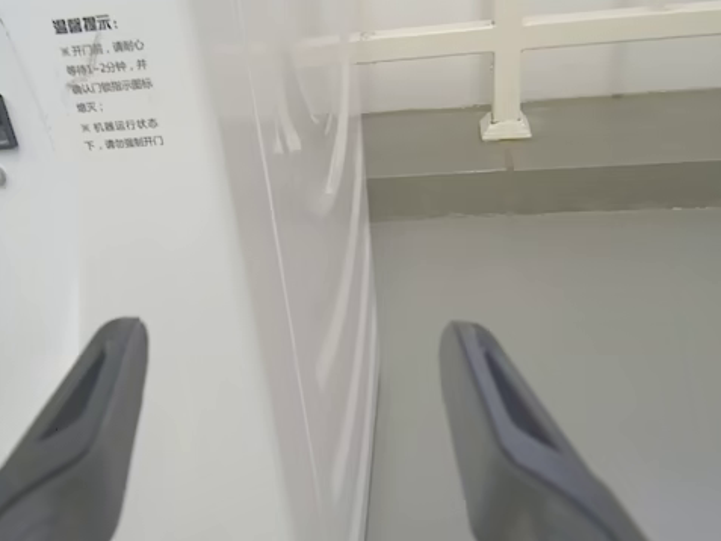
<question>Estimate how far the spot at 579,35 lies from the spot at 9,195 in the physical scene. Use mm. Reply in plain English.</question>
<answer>~927 mm</answer>
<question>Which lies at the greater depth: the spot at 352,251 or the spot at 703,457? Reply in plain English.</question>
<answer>The spot at 703,457 is farther.</answer>
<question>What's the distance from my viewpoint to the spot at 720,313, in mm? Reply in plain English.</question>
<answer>About 877 mm.</answer>
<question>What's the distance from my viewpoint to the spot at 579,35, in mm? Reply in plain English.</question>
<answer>1042 mm.</answer>
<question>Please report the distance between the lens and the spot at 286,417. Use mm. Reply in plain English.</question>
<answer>Approximately 330 mm.</answer>
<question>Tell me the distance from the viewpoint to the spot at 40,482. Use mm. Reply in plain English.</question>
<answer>About 72 mm from the camera.</answer>
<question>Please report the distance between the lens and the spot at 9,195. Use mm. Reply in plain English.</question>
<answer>Approximately 278 mm.</answer>
